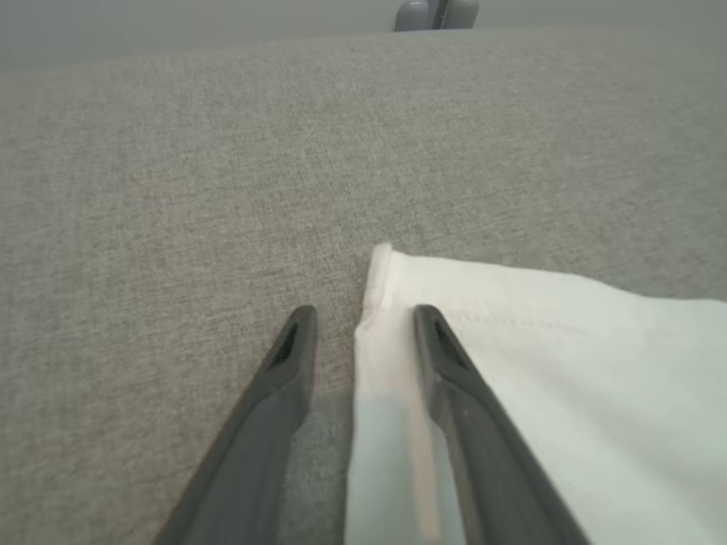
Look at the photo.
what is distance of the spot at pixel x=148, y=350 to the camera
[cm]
9.5
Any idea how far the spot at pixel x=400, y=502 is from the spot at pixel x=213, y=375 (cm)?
5.6
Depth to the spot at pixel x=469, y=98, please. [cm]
16.9
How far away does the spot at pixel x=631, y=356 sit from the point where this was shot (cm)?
10.7
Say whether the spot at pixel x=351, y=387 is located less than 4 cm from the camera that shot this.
no
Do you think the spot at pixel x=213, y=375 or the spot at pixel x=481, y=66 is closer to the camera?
spot at pixel x=213, y=375
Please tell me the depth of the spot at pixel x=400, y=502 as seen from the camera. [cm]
8.5
